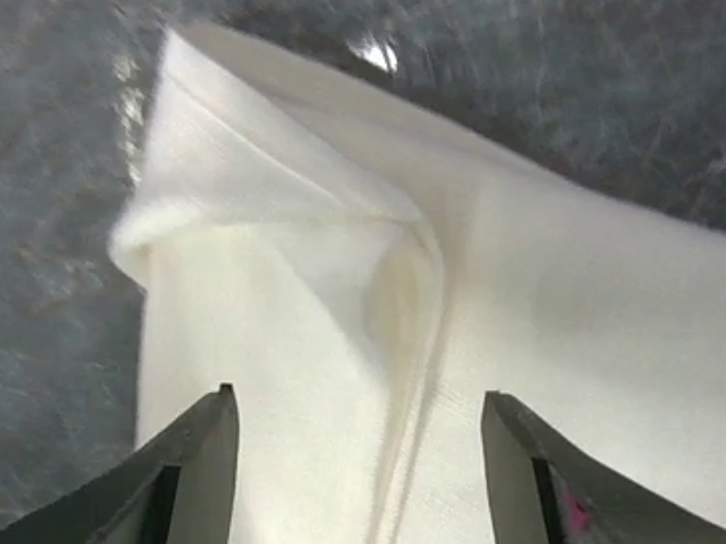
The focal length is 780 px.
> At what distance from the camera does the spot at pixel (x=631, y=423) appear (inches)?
Close to 6.8 inches.
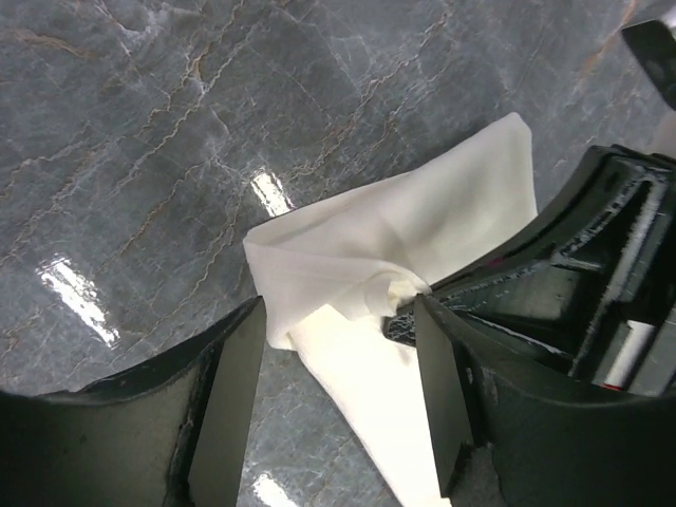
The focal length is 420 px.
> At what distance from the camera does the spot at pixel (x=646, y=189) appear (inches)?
Close to 5.4 inches.
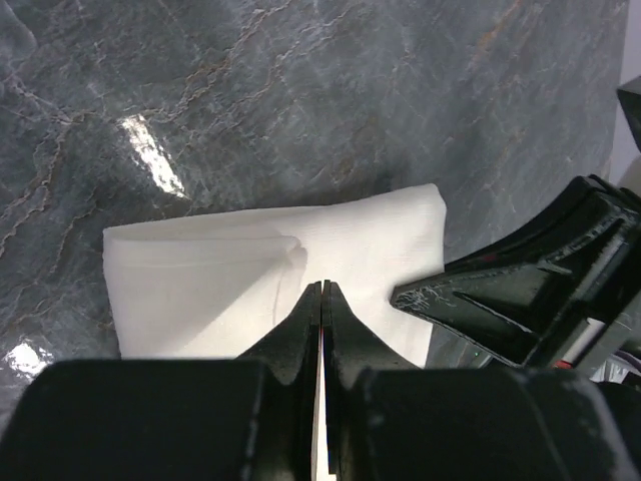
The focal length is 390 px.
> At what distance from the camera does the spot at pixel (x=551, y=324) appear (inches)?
Close to 7.8 inches.
